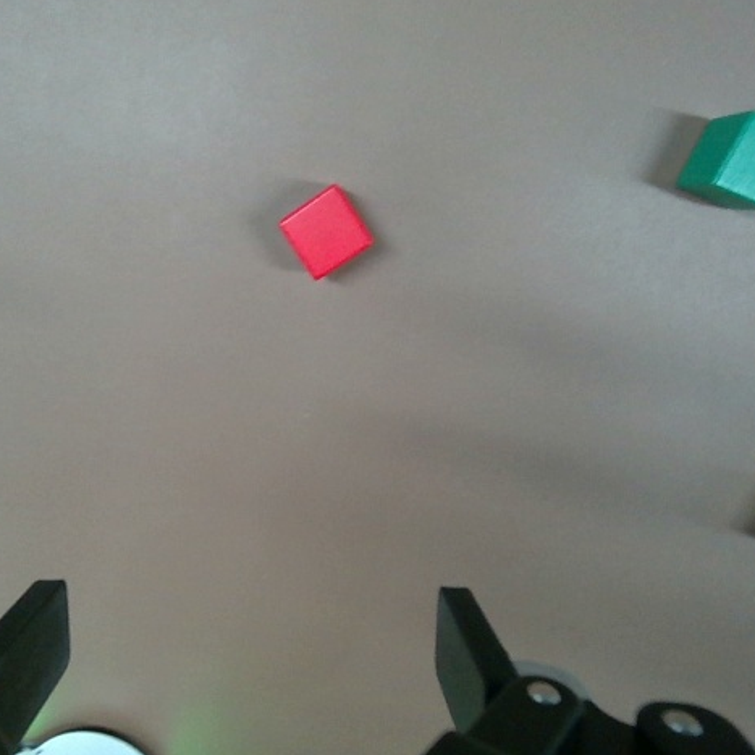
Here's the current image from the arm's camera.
To slide the red block at (325, 230) toward the green cube at (746, 160), which way should I push it, left or right, from the camera's view?
Answer:
right
If the box drawn around the green cube at (746, 160) is expanded until it covers the red block at (325, 230) too, which vertical edge of the box stays where it was, the left or right one?
Answer:
right
